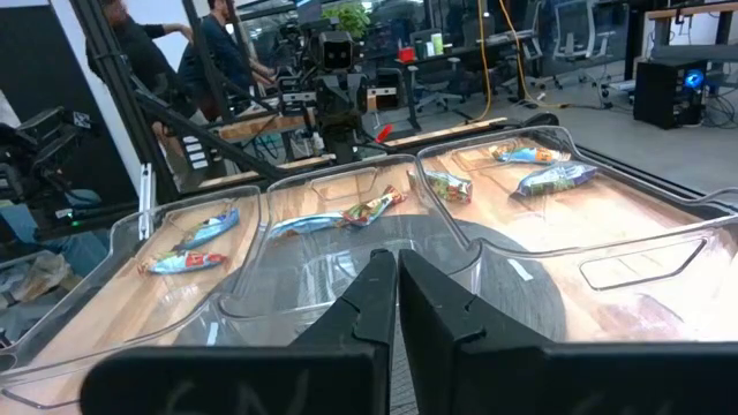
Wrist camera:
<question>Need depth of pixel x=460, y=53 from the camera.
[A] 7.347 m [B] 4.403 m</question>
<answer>[B]</answer>
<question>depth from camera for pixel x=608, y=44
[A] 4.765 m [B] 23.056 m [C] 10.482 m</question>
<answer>[A]</answer>
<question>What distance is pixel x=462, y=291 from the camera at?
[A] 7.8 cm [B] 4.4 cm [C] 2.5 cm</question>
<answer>[A]</answer>
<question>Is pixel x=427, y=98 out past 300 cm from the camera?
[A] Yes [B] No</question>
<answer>[A]</answer>
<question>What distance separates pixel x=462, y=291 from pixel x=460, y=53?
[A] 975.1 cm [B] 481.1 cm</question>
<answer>[B]</answer>
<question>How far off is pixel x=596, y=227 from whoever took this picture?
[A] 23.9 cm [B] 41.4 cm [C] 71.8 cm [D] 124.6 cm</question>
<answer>[B]</answer>
